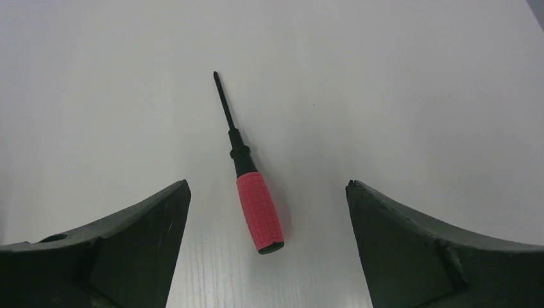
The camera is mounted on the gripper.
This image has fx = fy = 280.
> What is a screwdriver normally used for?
It is used for turning screws to tighten or loosen them.
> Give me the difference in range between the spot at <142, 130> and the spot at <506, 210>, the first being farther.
0.070 metres.
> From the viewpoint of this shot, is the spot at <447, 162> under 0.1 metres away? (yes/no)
No.
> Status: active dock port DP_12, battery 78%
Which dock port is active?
The active dock port is DP_12.
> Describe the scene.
A screwdriver with a red and black handle and a thin dark shaft lies on a plain, pale grey surface. Two dark gripper fingers reach in from the lower left and lower right, on either side of it.
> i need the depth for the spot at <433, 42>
0.224 metres.
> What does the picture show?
The picture shows a red-handled screwdriver lying on a pale surface between two dark gripper fingers.
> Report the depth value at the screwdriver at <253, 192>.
0.189 metres.
